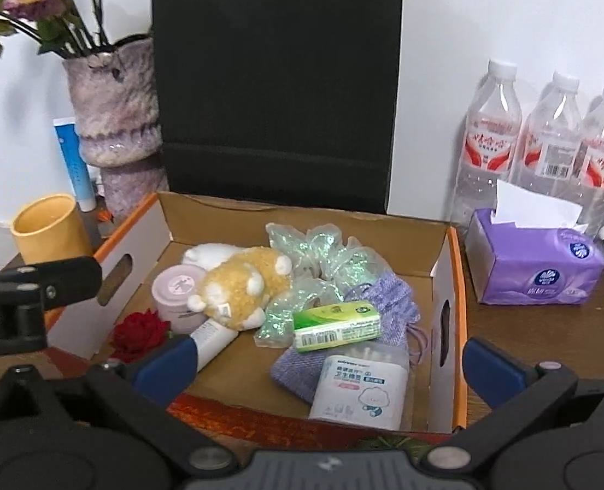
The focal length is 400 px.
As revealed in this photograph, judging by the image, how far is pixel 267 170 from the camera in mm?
417

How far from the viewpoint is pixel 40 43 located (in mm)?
372

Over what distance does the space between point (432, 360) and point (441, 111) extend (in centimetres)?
29.4

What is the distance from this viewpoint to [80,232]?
0.443m

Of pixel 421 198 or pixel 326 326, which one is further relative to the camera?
pixel 421 198

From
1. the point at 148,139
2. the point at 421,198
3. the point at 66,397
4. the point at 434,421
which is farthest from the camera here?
the point at 421,198

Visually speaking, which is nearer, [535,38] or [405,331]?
[405,331]

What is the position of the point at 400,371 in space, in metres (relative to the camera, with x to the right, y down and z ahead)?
(0.072, 0.093, 0.283)

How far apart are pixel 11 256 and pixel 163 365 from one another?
1089mm

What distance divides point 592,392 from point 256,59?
36.8cm

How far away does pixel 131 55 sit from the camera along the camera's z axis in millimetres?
409

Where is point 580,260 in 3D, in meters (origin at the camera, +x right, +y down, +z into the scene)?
(0.280, 0.016, 0.342)

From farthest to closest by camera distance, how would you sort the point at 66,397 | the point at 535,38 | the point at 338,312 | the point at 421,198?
the point at 421,198 → the point at 535,38 → the point at 338,312 → the point at 66,397

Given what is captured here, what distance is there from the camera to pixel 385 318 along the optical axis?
1.116 feet

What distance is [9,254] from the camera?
0.894 meters

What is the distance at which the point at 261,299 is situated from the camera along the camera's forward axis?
0.335m

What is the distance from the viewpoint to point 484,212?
413 millimetres

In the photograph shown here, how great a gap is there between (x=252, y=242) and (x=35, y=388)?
38.6 cm

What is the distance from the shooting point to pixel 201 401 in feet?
0.813

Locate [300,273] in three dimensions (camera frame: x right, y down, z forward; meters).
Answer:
(-0.002, 0.026, 0.378)

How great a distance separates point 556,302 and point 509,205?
0.395ft

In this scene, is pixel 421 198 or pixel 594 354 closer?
pixel 594 354

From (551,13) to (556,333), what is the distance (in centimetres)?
35.5
